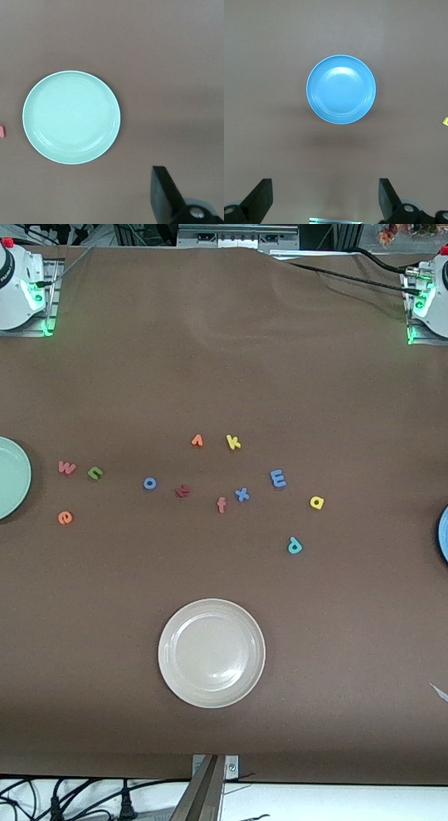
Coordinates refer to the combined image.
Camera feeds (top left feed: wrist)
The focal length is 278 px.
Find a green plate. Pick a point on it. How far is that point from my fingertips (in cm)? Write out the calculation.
Where the fingertips would meet: at (72, 172), depth ≈ 16.4 cm
Green plate: at (72, 116), depth ≈ 58.3 cm
Ahead = object depth - fingertip depth = 58.3 - 16.4 = 41.9 cm
Right of the fingertips ≈ -2.8 cm
Down from the fingertips ≈ 3.6 cm
Distance = √(ahead² + right² + down²) = √(41.9² + (-2.8)² + 3.6²) = 42.1 cm
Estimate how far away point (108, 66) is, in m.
0.570
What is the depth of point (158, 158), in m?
0.599
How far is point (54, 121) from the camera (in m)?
0.585
